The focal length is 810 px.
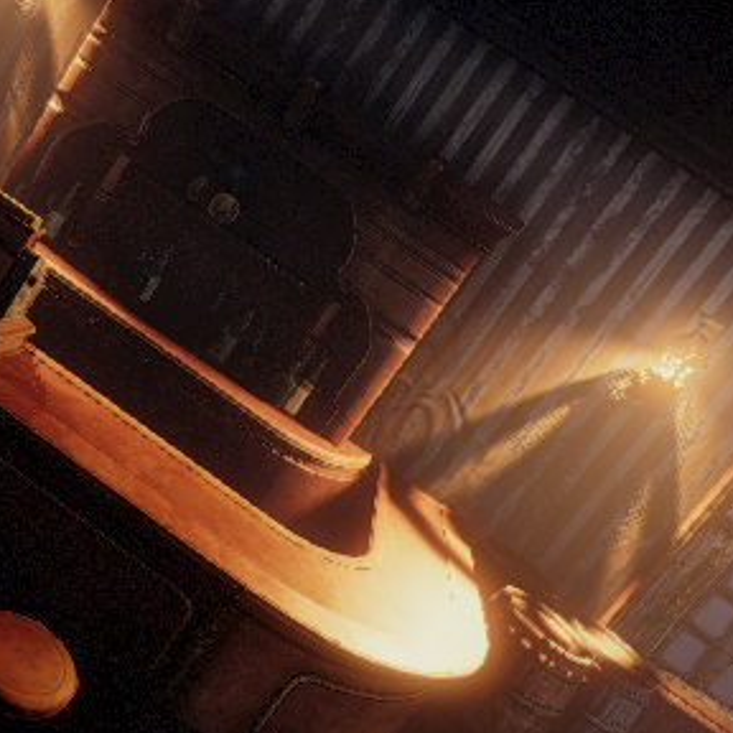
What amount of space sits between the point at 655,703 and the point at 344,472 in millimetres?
2768

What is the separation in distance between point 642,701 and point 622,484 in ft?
4.62

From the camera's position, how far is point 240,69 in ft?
17.1

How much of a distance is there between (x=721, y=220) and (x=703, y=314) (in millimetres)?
622

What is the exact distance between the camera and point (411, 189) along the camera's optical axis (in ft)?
17.1

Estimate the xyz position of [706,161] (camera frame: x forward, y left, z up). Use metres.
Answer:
(5.55, -2.14, 1.33)

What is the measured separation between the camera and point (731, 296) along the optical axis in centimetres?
573

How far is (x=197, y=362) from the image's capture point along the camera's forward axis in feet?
17.2

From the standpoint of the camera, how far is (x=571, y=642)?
5061 mm

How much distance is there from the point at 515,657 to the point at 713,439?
222cm

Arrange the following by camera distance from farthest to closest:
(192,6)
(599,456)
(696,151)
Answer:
1. (599,456)
2. (696,151)
3. (192,6)

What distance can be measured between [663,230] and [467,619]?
297 cm

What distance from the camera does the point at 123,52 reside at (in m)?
5.26

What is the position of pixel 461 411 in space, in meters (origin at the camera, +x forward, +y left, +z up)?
(5.92, -0.64, -0.31)

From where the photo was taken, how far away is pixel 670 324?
5.77m

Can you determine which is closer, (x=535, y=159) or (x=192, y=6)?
(x=192, y=6)

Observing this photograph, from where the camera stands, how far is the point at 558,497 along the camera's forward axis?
19.6 feet

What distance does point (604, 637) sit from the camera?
5628mm

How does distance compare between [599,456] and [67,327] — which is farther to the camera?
[599,456]

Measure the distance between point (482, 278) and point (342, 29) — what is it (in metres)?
1.97

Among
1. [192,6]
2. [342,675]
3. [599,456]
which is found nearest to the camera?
[342,675]

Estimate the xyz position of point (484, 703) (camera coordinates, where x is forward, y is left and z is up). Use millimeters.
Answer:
(4701, -623, -1866)

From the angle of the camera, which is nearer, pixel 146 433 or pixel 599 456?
pixel 146 433
